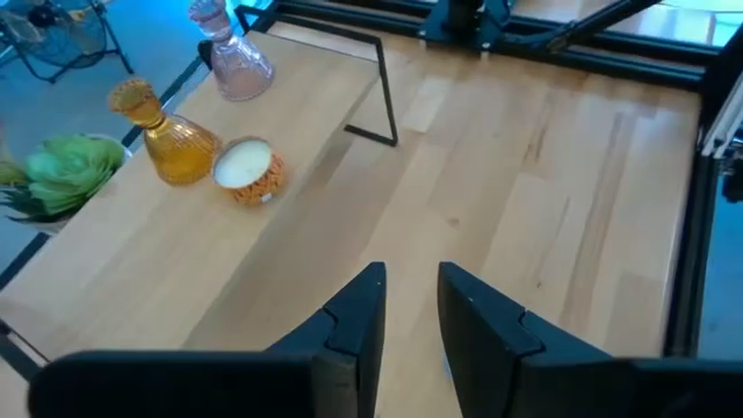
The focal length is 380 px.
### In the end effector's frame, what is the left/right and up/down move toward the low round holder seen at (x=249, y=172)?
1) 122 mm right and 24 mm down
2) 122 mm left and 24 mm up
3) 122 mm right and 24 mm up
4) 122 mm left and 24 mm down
4

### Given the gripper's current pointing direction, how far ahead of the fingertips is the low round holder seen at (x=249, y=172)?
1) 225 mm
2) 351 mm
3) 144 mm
1

